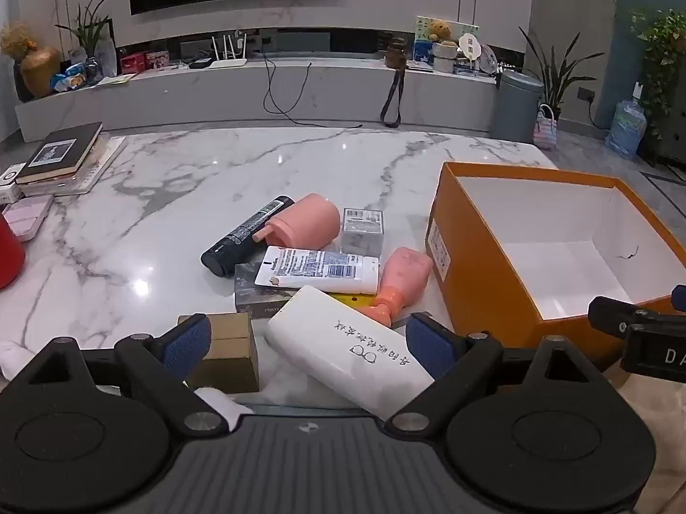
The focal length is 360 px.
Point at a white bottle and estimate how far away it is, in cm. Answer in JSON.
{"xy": [344, 349], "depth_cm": 24.9}
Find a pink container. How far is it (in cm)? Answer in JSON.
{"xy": [309, 221], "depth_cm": 37.3}
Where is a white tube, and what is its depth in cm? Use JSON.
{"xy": [323, 270], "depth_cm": 31.9}
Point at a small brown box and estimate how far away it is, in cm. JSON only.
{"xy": [228, 359], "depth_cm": 23.5}
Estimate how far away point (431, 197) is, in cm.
49.9
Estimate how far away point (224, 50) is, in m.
1.763
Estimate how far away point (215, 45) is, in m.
1.753
